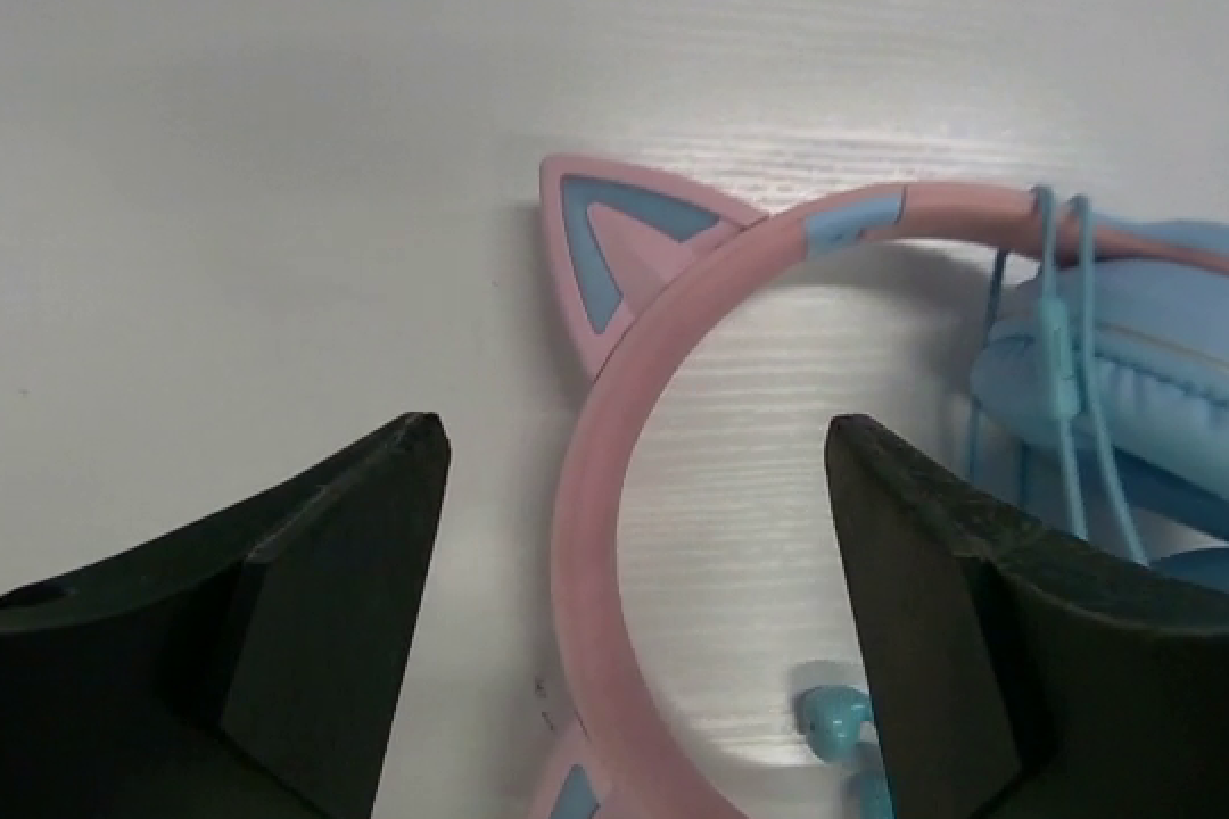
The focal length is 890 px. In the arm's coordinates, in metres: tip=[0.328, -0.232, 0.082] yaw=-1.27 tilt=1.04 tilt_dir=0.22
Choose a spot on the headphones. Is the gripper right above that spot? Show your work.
Headphones: pixel (1193, 365)
Going straight down, the gripper lands at: (614, 437)
Offset right in the image ≈ 0.104 m
Offset up in the image ≈ 0.012 m
Image right, in the arm's axes = (cos(yaw), sin(yaw)) = (cos(-1.27), sin(-1.27)) = (0.296, -0.955)
Image up, in the arm's axes = (-sin(yaw), cos(yaw)) = (0.955, 0.296)
Move = offset right × image right + offset up × image up = 0.104 × (0.296, -0.955) + 0.012 × (0.955, 0.296) = (0.042, -0.096) m
New position = tip + move = (0.328, -0.232) + (0.042, -0.096) = (0.370, -0.328) m
Distance to move = √(0.042² + (-0.096)²) = 0.105 m
Lined up (within 0.02 m)? 0.105 ≥ 0.02, so no
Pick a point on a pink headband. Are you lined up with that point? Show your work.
Pink headband: pixel (656, 253)
Going straight down, the gripper lands at: (614, 437)
Offset right in the image ≈ 0.008 m
Offset up in the image ≈ 0.039 m
Image right, in the arm's axes = (cos(yaw), sin(yaw)) = (cos(-1.27), sin(-1.27)) = (0.296, -0.955)
Image up, in the arm's axes = (-sin(yaw), cos(yaw)) = (0.955, 0.296)
Move = offset right × image right + offset up × image up = 0.008 × (0.296, -0.955) + 0.039 × (0.955, 0.296) = (0.040, 0.004) m
New position = tip + move = (0.328, -0.232) + (0.040, 0.004) = (0.368, -0.228) m
Distance to move = √(0.040² + 0.004²) = 0.040 m
Lined up (within 0.02 m)? 0.040 ≥ 0.02, so no
